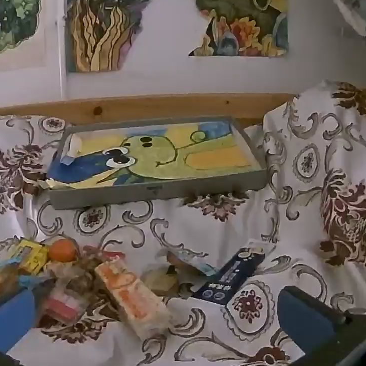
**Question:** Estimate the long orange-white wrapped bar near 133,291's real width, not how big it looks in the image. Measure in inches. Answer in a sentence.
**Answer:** The long orange-white wrapped bar near 133,291 is roughly 1.4 inches across.

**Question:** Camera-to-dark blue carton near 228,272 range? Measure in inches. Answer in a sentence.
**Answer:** The distance between the lens and the dark blue carton near 228,272 is 17.3 inches.

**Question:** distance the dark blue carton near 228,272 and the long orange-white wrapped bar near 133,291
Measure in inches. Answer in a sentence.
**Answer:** A string stretched from the dark blue carton near 228,272 to the long orange-white wrapped bar near 133,291 would measure 5.0 inches.

